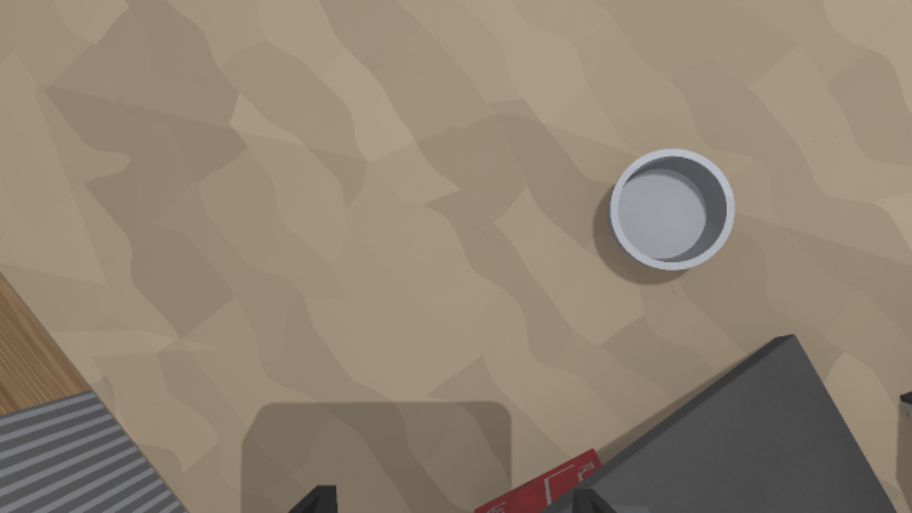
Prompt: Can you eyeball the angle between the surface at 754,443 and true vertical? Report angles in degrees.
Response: 62°

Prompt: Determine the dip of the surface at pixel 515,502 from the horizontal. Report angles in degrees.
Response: 90°

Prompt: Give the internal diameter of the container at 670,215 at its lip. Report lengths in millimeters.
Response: 29 mm

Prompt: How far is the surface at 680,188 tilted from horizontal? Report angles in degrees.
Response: 0°

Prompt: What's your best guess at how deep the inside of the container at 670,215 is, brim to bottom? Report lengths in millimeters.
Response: 16 mm

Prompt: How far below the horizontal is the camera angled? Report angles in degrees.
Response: 85°

